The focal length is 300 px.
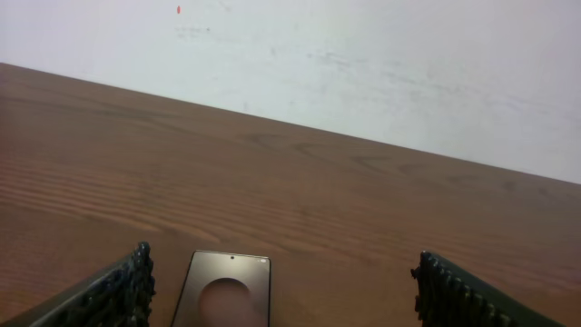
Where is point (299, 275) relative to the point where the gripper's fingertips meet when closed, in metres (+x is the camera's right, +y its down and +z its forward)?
(0.007, 0.080, 0.205)

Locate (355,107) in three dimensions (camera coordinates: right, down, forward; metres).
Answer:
(0.129, -0.117, 0.613)

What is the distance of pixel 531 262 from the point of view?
409 millimetres

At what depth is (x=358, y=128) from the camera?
2.096 feet

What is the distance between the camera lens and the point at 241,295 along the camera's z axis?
0.267 m

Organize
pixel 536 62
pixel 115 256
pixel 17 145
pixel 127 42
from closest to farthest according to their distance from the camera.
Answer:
pixel 115 256
pixel 17 145
pixel 127 42
pixel 536 62

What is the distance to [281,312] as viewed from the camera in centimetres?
26.4

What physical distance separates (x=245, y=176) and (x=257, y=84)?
0.235 m

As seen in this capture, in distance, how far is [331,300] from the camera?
0.286 metres

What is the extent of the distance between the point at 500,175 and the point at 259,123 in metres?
0.542

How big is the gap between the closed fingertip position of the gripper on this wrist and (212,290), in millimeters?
200

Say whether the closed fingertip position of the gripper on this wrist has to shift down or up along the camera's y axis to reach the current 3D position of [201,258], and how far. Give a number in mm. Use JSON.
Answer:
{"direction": "down", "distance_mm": 59}

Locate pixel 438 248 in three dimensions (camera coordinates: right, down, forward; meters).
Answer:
(0.193, 0.112, 0.388)

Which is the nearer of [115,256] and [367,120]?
[115,256]

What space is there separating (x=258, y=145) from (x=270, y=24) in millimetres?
219

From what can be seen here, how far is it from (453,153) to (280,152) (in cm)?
43.1

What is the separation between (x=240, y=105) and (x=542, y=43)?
0.602m

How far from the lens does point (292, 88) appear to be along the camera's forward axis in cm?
58.7

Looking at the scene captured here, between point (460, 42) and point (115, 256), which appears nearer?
point (115, 256)

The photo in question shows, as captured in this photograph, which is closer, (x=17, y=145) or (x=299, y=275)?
(x=299, y=275)

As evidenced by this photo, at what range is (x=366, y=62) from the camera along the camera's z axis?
0.567m

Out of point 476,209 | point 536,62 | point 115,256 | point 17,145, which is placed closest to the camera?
point 115,256

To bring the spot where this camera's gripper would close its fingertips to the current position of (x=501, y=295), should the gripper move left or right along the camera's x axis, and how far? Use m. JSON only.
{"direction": "right", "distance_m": 0.047}

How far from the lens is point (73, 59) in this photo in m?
0.544

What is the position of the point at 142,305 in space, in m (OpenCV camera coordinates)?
(-0.044, 0.041, 0.085)

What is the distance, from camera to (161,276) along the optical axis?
0.870 ft
